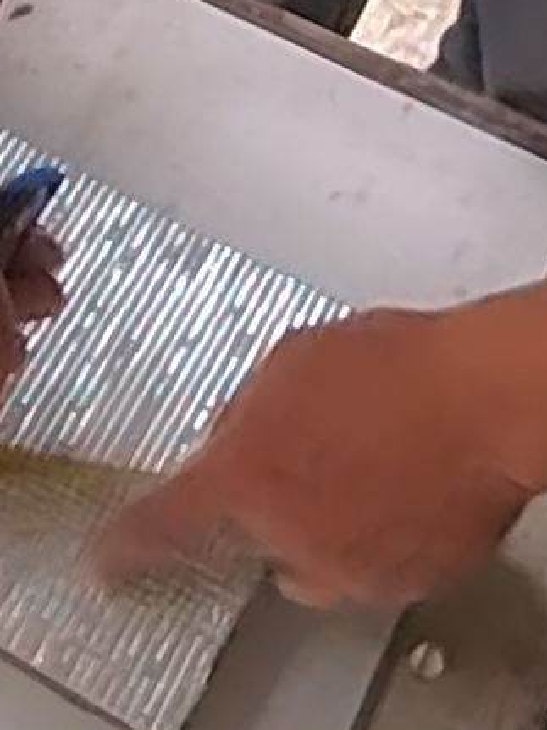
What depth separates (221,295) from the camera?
55.0 centimetres

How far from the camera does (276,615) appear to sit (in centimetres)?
52.9

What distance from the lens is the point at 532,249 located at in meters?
0.58

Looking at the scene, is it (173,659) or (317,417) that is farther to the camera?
(173,659)

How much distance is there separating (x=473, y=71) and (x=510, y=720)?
31.7 cm

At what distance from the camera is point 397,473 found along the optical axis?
0.44 metres

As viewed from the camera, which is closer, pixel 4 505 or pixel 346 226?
pixel 4 505

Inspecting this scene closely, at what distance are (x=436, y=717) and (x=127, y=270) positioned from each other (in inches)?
8.16

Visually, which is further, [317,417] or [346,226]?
[346,226]

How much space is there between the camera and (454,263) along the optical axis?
0.58 metres

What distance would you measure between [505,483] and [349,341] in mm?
64

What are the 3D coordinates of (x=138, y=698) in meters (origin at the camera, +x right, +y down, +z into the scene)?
(-0.050, 0.119, 0.502)

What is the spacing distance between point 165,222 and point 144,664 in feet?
0.58

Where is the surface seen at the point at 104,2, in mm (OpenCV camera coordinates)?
(-77, -167, 608)

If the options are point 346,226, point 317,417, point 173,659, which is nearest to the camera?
point 317,417

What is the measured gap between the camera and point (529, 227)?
58.6 centimetres

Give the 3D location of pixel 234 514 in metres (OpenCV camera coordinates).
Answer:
(-0.013, 0.048, 0.454)

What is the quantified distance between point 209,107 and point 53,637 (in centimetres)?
24.0

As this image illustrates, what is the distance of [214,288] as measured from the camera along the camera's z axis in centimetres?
55.1

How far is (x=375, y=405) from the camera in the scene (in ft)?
1.42

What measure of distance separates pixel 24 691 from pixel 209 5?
0.31 metres

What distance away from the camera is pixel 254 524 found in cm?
45.2

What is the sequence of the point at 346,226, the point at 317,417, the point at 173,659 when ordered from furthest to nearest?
the point at 346,226
the point at 173,659
the point at 317,417
